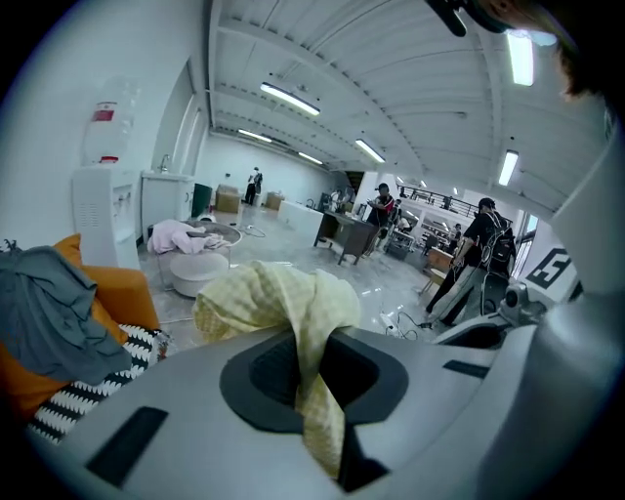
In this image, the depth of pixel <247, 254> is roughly 1.72 m.
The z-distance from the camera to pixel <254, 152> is 4.51 m.
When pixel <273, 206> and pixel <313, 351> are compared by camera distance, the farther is pixel <273, 206>.
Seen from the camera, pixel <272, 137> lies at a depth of 4.22 m.
